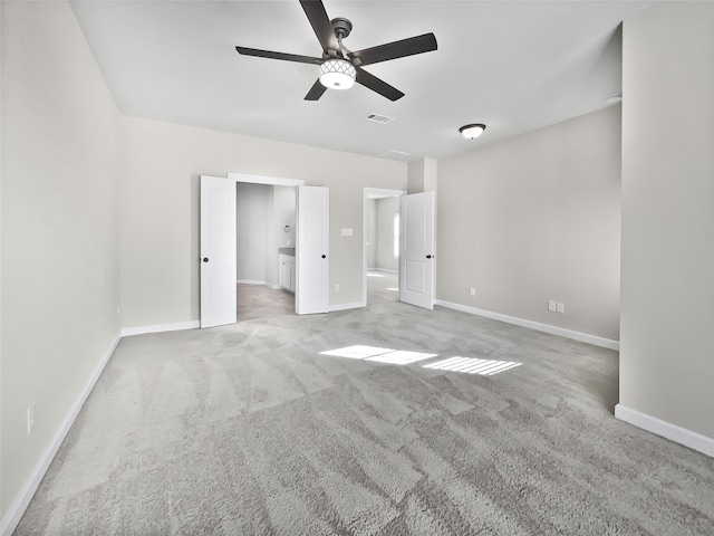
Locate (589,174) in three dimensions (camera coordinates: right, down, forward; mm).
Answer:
(2757, -1104, 3824)

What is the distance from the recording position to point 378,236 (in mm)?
12148

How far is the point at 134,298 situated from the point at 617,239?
5746 mm

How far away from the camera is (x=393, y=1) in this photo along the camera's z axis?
81.9 inches

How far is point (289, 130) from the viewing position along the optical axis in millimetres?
4426

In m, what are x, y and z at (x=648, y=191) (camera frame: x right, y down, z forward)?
(1.83, -0.48, 2.03)

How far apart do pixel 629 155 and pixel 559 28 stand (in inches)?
41.6

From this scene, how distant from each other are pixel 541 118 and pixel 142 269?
5328 mm

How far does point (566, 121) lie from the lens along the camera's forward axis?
4.03m

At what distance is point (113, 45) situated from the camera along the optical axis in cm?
255

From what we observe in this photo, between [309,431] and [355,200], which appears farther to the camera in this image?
[355,200]

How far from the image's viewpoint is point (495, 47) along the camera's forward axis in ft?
8.32

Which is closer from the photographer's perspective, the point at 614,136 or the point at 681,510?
the point at 681,510

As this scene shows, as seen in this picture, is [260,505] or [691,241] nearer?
[260,505]

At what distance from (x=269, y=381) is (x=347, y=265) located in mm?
3164

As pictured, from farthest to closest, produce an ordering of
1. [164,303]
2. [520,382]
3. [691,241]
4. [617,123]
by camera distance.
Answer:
1. [164,303]
2. [617,123]
3. [520,382]
4. [691,241]

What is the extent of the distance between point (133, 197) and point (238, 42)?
2.49 metres

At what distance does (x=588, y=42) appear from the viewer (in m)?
2.48

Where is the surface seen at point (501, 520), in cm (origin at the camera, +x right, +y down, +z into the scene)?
(60, 105, 134)

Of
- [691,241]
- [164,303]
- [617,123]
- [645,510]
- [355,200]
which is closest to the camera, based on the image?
[645,510]

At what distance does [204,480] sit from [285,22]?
113 inches

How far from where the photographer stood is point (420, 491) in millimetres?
1499

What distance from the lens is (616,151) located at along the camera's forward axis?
11.7ft
